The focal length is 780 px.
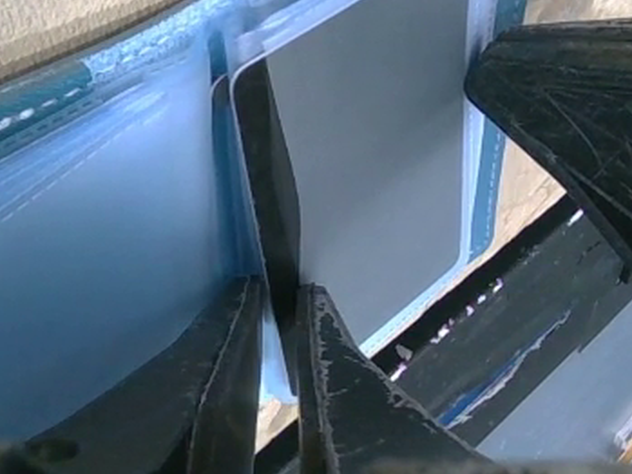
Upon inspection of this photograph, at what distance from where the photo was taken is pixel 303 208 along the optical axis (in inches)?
5.55

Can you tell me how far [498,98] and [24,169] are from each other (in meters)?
0.092

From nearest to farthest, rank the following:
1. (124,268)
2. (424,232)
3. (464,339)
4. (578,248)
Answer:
(124,268)
(424,232)
(464,339)
(578,248)

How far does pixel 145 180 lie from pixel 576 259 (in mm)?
226

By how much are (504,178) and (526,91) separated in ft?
0.246

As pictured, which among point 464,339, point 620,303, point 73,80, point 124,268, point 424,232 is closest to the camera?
point 73,80

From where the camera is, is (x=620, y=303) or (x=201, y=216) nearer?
(x=201, y=216)

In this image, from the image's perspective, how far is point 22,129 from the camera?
3.81 inches

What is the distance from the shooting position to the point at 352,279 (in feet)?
0.542

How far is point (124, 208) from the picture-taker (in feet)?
0.372

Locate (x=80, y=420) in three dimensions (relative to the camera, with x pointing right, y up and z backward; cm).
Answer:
(-2.5, -1.9, -8.4)

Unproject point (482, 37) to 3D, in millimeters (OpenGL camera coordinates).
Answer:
(33, 40, -152)

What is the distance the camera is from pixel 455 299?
0.248m

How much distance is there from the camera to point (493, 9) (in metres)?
0.151

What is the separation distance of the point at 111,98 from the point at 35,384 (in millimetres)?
46

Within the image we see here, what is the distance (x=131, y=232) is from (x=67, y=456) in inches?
1.97

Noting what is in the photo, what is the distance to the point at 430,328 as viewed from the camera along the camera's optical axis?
24.5 centimetres

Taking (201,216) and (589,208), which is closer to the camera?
(201,216)

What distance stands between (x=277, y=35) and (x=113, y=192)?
0.033m

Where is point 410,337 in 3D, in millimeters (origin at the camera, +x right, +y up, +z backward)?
(28, -30, -238)

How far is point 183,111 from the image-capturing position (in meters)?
0.112

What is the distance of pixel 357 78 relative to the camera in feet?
0.433

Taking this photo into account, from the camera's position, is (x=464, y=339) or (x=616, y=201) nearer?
(x=616, y=201)
